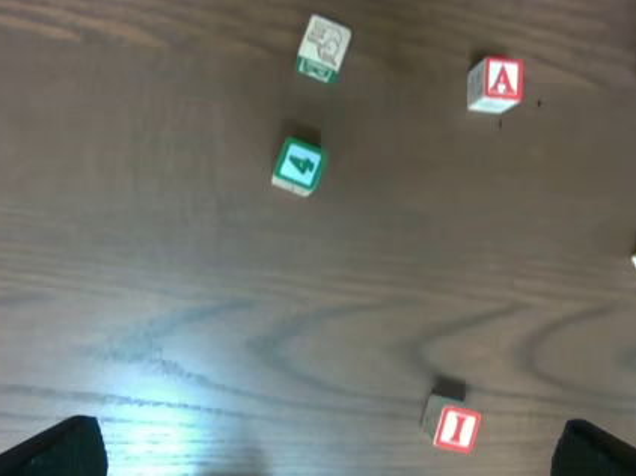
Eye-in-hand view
Which way along the image's horizontal axis does the red-bordered block at (460, 422) need to go to meet the cube at (326, 41)? Reply with left or right. Answer: left
Is the green block at (312, 68) situated farther than 60 centimetres from the tips of the gripper's fingers, straight-line? Reply YES or NO. Answer: NO
In the displayed image, does the green block at (312, 68) lie down or up relative to the red-bordered block at (460, 422)? Answer: up
In image coordinates, must the cube at (326, 41) move up or down to reach the red-bordered block at (460, 422)? Answer: down
